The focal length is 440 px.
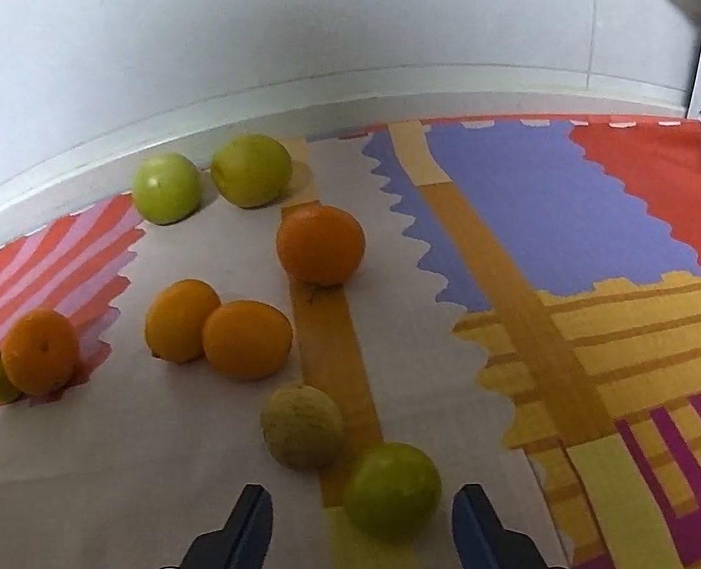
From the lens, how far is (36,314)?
6.76 inches

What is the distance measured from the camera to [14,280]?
0.273 metres

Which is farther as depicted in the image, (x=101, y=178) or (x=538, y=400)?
(x=101, y=178)

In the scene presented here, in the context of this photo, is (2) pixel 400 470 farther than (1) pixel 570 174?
No

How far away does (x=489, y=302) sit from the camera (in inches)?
7.64

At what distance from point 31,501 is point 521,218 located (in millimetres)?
291

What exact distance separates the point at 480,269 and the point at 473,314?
0.033 meters

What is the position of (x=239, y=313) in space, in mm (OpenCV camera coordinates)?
(-42, 10, 164)

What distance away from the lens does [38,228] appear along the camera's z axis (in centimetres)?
31.1

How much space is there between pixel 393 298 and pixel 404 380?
4.7cm

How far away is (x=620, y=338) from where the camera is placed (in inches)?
6.74

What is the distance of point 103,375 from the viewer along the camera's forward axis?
0.608 feet

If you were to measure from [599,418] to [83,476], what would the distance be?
207 millimetres

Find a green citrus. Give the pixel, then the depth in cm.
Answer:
[392, 491], 11.1 cm

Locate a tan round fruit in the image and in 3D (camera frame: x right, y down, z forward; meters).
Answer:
[301, 425], at (-0.015, 0.043, 0.131)

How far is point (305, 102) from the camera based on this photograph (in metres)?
0.314

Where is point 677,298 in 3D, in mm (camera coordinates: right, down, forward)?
(172, -2, 188)

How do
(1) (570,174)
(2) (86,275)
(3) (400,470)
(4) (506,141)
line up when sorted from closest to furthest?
1. (3) (400,470)
2. (2) (86,275)
3. (1) (570,174)
4. (4) (506,141)

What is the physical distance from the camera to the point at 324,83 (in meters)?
0.312
